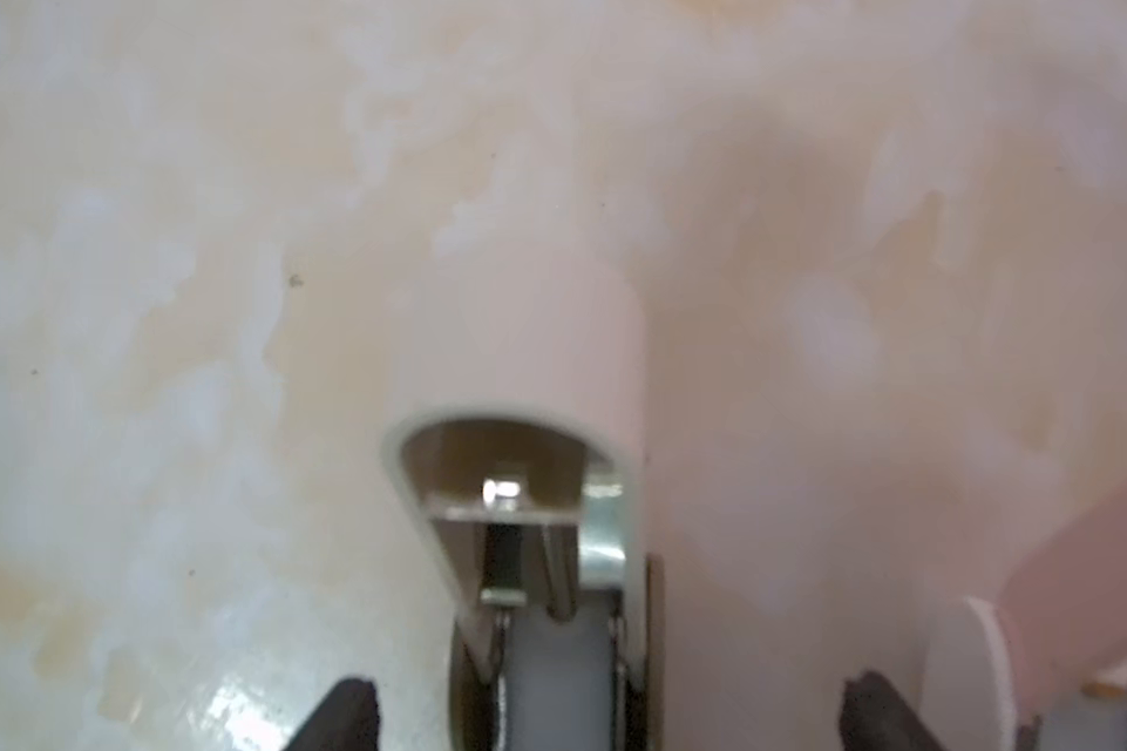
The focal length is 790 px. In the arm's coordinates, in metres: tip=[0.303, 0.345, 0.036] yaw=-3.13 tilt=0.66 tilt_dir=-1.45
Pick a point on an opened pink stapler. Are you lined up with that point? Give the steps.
Opened pink stapler: at (517, 358)
Spot straight below the gripper: (597, 706)
Offset right in the picture: about -0.002 m
Offset up in the picture: about 0.037 m
Picture right, in the arm's axes = (cos(yaw), sin(yaw)) = (cos(-3.13), sin(-3.13)) = (-1.000, -0.012)
Picture up, in the arm's axes = (-sin(yaw), cos(yaw)) = (0.012, -1.000)
Move = offset right * picture right + offset up * picture up = -0.002 * (-1.000, -0.012) + 0.037 * (0.012, -1.000) = (0.002, -0.037) m
Target = tip + move = (0.303, 0.345) + (0.002, -0.037) = (0.305, 0.308) m
Distance to move = sqrt(0.002^2 + (-0.037)^2) = 0.037 m
Lined up (within 0.02 m)? 0.037 >= 0.02, so no
